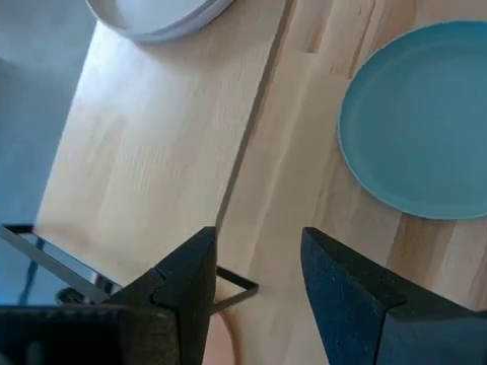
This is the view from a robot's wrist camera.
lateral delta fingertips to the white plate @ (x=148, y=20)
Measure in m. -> 0.082 meters left, approximately.
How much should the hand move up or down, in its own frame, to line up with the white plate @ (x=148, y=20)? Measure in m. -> Move the gripper 0.092 meters up.
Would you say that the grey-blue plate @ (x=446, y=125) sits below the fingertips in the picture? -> No.
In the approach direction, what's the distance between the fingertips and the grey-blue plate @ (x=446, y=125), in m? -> It's 0.218 meters.
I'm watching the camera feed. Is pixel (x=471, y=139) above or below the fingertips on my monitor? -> In the photo, pixel (x=471, y=139) is above the fingertips.
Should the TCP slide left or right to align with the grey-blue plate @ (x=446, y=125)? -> Right!
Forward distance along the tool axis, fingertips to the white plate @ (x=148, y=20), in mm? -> 206 millimeters or so.
